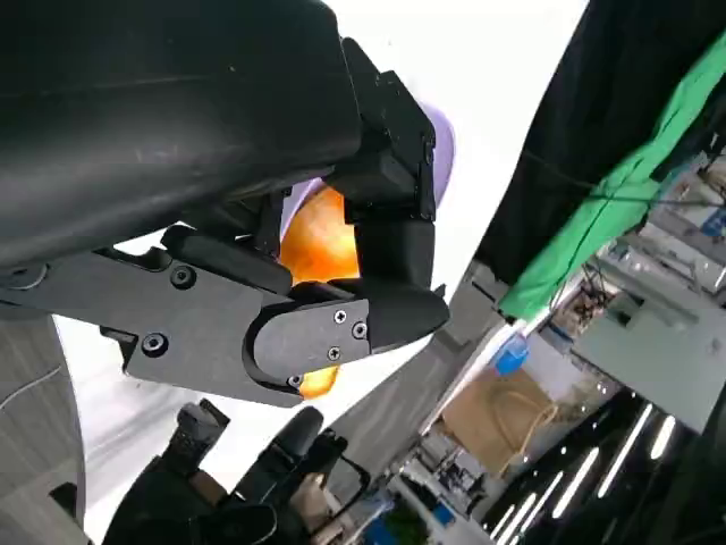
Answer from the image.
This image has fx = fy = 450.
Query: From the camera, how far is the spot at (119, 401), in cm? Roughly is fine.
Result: 31cm.
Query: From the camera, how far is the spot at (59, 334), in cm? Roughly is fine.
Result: 24cm.
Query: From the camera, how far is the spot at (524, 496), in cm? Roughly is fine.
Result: 410cm.
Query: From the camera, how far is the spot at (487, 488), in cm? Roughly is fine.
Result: 419cm.
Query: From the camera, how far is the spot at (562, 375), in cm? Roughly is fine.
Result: 457cm.
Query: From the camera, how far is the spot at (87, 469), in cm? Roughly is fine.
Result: 33cm.
